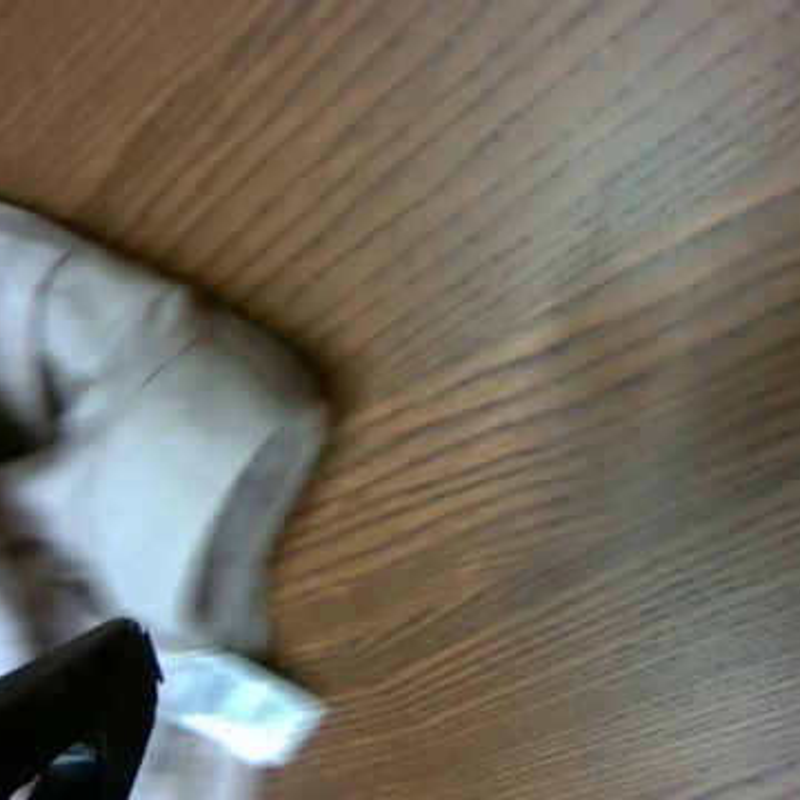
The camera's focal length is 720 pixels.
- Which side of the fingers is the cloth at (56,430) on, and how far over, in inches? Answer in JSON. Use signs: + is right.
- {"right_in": -5.9}
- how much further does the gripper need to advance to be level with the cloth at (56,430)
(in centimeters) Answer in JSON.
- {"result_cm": 14.7}
